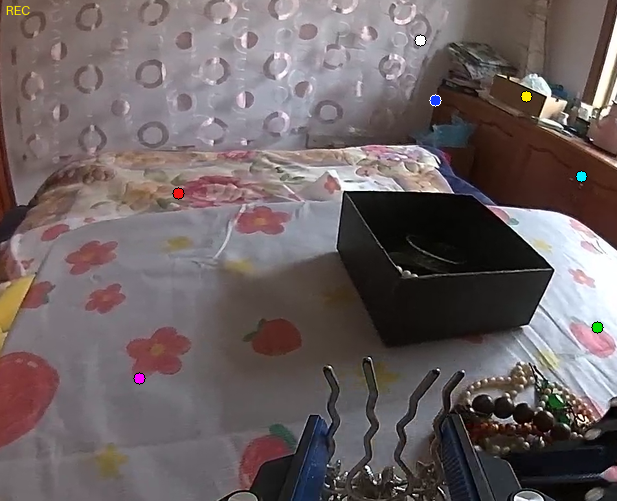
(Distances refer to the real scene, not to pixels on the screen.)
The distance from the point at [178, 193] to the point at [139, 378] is 0.95 meters.
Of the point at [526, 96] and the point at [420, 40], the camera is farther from the point at [420, 40].
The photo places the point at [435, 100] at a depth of 2.19 meters.
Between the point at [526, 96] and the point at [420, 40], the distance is 0.70 meters.
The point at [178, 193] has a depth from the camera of 1.09 meters.
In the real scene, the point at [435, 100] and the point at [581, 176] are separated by 1.10 meters, point to point.
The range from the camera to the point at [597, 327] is 0.28 meters.
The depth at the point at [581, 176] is 1.31 meters.
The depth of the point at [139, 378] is 0.22 meters.
